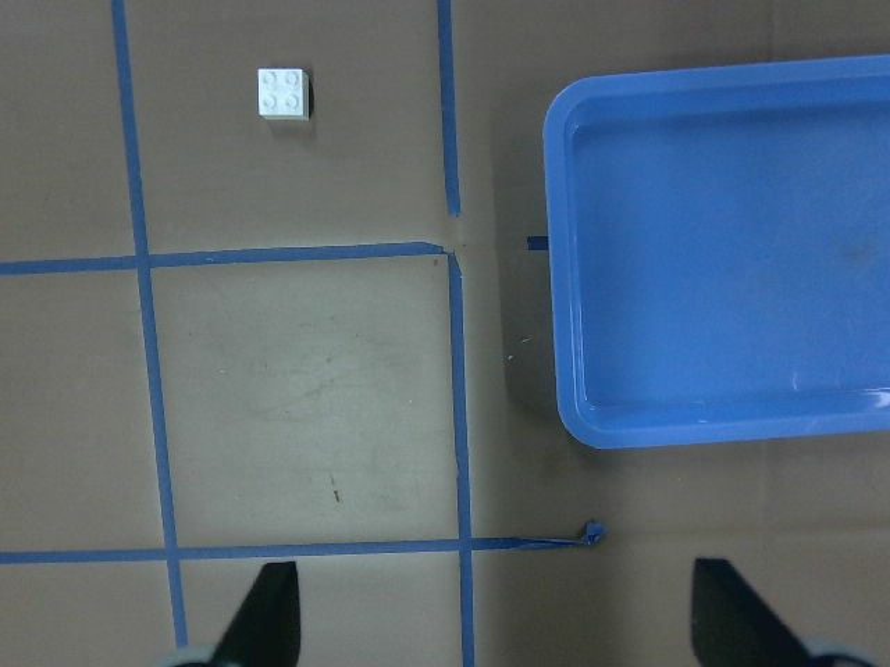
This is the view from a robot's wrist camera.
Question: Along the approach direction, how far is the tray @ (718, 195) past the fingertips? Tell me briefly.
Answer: Something like 33.5 centimeters.

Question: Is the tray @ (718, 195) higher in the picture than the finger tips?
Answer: Yes.

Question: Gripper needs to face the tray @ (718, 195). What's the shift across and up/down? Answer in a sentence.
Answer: The offset is 18.9 centimeters to the right and 12.8 centimeters up.

